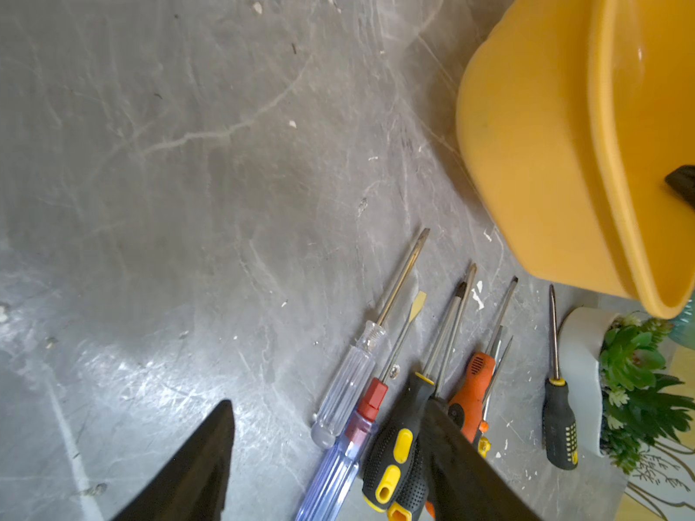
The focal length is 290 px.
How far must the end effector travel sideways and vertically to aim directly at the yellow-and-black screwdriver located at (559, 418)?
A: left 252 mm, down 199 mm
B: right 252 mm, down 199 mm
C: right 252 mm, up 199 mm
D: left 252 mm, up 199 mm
B
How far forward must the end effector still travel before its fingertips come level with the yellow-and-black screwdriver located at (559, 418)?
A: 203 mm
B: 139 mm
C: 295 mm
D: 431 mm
B
